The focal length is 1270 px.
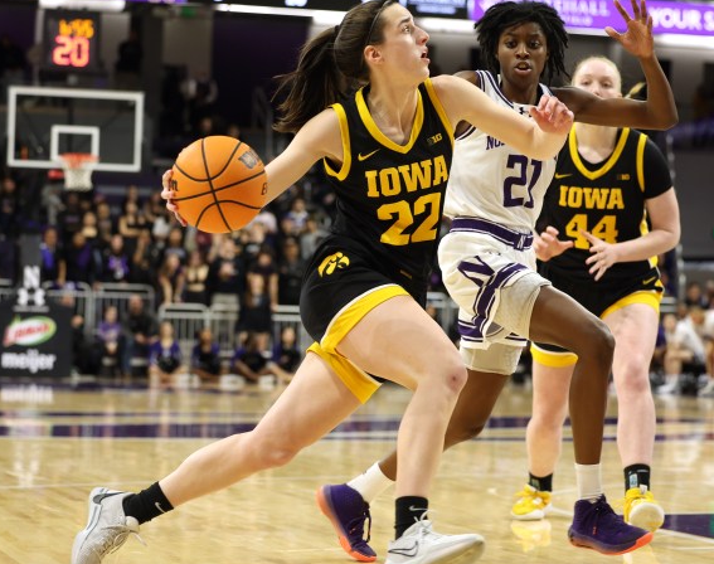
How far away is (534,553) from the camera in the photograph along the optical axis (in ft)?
16.9

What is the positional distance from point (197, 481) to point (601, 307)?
7.95ft

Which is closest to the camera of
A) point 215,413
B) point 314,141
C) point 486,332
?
point 314,141

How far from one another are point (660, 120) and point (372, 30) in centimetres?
129

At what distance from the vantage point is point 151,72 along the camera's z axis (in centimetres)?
2586

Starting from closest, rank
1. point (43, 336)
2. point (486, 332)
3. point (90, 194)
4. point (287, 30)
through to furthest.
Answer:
1. point (486, 332)
2. point (43, 336)
3. point (90, 194)
4. point (287, 30)

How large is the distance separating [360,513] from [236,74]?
2558cm

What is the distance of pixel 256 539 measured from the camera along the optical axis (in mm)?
5312

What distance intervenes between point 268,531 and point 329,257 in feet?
5.49

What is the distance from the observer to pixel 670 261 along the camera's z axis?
23.1m

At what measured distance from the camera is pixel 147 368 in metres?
17.5

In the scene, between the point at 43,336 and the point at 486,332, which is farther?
the point at 43,336

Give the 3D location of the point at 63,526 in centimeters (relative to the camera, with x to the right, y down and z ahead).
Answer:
(-127, 106, 548)

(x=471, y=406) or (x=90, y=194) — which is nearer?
(x=471, y=406)

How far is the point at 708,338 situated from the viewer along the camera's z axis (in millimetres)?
18401

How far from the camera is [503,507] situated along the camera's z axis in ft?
21.0

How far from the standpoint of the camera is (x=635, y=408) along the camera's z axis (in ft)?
18.7

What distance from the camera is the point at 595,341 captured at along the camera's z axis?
187 inches

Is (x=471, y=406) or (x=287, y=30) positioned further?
(x=287, y=30)

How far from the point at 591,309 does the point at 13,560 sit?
286cm

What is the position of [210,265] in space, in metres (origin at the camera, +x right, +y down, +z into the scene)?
(-2.11, -0.25, 18.25)

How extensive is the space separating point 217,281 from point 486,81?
13.1 meters

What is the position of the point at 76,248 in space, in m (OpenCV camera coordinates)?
(-4.00, -0.47, 18.02)
